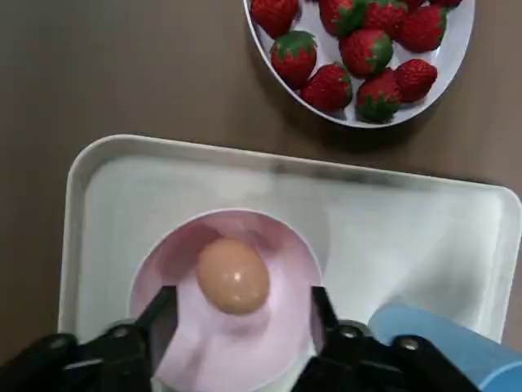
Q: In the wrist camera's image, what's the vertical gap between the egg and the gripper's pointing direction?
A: 9 mm up
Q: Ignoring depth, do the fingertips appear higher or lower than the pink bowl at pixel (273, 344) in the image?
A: higher
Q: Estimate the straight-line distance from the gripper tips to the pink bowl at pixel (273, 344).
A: about 90 mm
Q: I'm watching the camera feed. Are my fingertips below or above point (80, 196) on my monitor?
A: below
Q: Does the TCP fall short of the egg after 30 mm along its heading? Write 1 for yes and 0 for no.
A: 0
